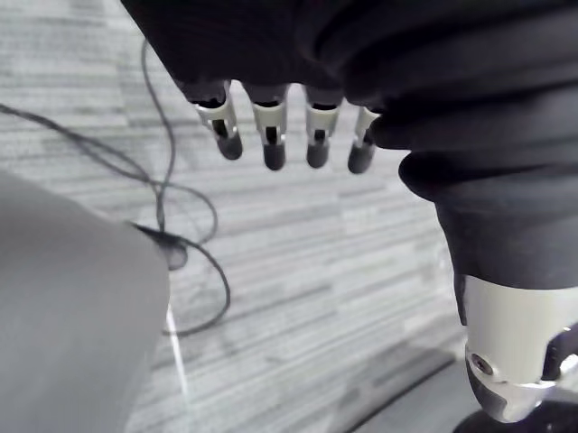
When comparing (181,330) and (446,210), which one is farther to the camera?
(181,330)

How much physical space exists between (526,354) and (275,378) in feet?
2.173

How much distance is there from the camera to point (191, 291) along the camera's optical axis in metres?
0.578

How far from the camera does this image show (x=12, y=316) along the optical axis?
10.4cm

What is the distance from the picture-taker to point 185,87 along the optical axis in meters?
0.104

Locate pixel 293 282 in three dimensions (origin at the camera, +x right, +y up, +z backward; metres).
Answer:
(-0.007, -0.150, -0.687)

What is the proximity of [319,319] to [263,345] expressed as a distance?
160 millimetres

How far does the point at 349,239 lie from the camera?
776 mm

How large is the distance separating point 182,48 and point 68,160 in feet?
1.675

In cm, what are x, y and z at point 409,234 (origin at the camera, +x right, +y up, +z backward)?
(37.2, -3.5, -88.6)

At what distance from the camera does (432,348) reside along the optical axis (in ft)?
2.889

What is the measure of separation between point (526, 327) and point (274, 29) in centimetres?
10.4

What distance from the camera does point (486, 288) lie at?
0.076 m

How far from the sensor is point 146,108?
509mm

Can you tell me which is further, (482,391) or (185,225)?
(185,225)

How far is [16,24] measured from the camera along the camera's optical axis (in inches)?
16.62

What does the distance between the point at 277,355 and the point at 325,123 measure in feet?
2.069

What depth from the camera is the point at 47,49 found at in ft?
1.449

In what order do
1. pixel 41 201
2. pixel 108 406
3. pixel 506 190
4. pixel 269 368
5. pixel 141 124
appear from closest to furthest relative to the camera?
1. pixel 506 190
2. pixel 108 406
3. pixel 41 201
4. pixel 141 124
5. pixel 269 368

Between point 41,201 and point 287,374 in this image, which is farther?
point 287,374

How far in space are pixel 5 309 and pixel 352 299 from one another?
0.735 m

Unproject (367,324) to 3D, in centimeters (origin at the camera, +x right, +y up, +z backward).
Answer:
(20.4, -28.9, -77.6)

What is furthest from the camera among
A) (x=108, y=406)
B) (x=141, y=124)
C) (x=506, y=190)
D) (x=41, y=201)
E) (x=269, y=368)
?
(x=269, y=368)
